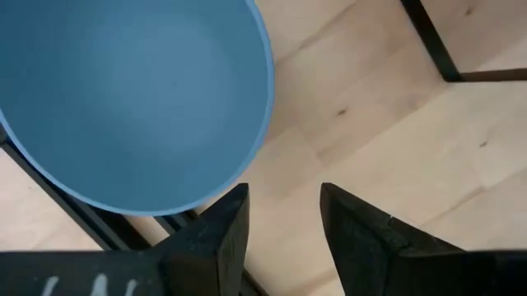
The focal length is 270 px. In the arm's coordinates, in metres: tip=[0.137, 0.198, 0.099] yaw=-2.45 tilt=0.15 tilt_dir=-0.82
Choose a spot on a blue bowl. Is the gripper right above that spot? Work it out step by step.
Blue bowl: pixel (137, 76)
Going straight down, the gripper lands at: (279, 147)
Offset right in the image ~ -0.111 m
Offset up in the image ~ 0.057 m
Image right, in the arm's axes = (cos(yaw), sin(yaw)) = (cos(-2.45), sin(-2.45)) = (-0.770, -0.638)
Image up, in the arm's axes = (-sin(yaw), cos(yaw)) = (0.638, -0.770)
Move = offset right * image right + offset up * image up = -0.111 * (-0.770, -0.638) + 0.057 * (0.638, -0.770) = (0.122, 0.027) m
New position = tip + move = (0.137, 0.198) + (0.122, 0.027) = (0.259, 0.225) m
Length of the move = sqrt(0.122**2 + 0.027**2) = 0.125 m
Lined up (within 0.02 m)? 0.125 >= 0.02, so no
